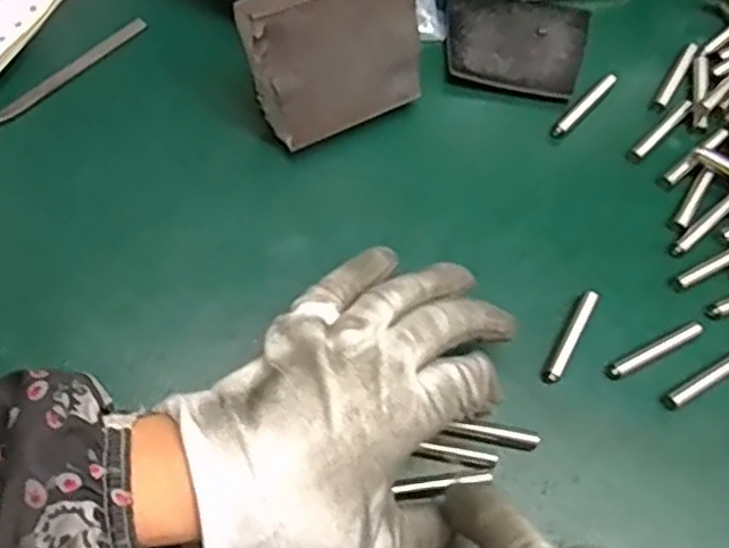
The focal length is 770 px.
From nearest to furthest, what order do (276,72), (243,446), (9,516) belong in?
(9,516)
(243,446)
(276,72)

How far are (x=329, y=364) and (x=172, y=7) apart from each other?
0.251 m

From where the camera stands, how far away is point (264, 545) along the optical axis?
25.3cm

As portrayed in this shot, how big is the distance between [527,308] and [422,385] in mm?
103

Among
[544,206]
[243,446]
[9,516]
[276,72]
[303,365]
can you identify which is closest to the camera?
[9,516]

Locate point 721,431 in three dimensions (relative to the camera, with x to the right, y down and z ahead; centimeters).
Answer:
(15.7, 7.0, 34.6)

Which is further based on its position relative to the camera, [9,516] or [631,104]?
[631,104]

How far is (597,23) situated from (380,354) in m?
0.270

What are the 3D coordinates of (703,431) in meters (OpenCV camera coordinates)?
(0.148, 0.070, 0.345)

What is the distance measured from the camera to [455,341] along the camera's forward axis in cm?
30.0

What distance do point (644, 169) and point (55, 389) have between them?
0.308 metres

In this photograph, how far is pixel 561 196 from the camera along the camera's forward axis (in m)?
0.397

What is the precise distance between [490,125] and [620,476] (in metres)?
0.188

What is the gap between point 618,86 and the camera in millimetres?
432

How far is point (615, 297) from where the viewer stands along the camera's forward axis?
0.372 m

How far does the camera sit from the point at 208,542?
0.810 ft

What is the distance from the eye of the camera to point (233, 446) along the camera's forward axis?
0.848 ft

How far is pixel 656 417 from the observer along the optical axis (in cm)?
34.6

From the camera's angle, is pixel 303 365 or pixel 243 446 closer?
pixel 243 446

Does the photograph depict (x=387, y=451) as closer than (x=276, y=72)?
Yes

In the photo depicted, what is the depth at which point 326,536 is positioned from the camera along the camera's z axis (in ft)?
0.848

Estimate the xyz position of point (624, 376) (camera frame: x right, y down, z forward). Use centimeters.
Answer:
(11.6, 4.7, 35.1)

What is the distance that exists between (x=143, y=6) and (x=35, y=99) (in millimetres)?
81
